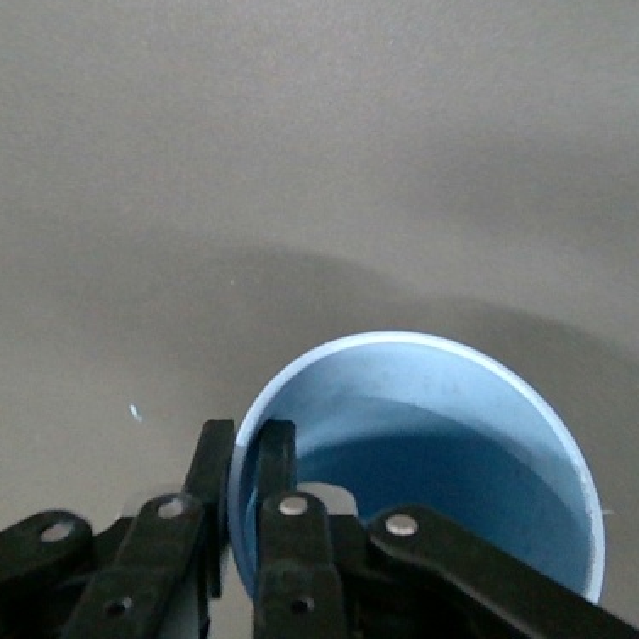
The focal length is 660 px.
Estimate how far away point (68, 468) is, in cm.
29.8
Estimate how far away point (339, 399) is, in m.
0.176
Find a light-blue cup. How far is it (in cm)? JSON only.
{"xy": [456, 455], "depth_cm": 18.0}
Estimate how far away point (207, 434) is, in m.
0.152
